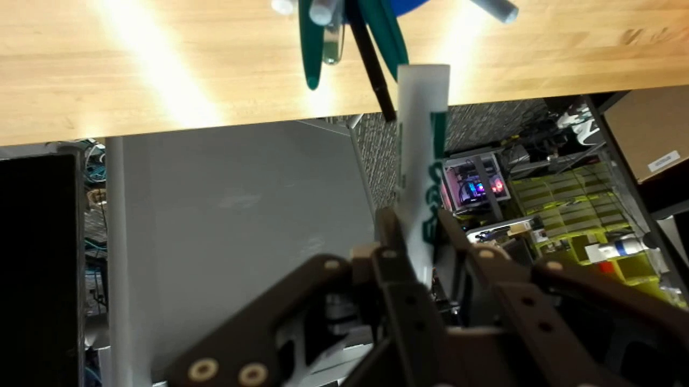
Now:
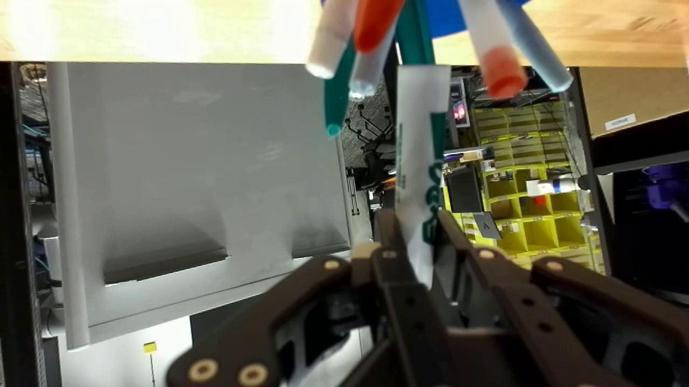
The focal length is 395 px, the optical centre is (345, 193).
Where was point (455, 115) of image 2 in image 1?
[493, 189]
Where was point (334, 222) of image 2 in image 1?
hidden
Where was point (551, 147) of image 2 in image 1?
[604, 209]
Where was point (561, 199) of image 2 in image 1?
[631, 263]
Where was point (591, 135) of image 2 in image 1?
[637, 180]
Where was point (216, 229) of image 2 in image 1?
hidden
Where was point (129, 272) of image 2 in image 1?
hidden
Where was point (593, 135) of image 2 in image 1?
[639, 180]
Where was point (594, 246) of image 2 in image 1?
hidden
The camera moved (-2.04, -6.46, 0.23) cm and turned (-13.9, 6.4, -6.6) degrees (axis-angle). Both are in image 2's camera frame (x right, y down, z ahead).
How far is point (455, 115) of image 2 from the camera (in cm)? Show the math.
In image 1: (493, 189)
Lens distortion: small
Corrected for the turn = (493, 189) rotated by (13.9, -6.4, 6.6) degrees = (453, 108)
Shift in y = 108 - 115 = -7 px, too small to triangulate
Depth by eye ≈ 345.9 cm
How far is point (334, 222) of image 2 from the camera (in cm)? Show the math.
In image 1: hidden, so can't triangulate
Depth by eye ≈ 181.1 cm
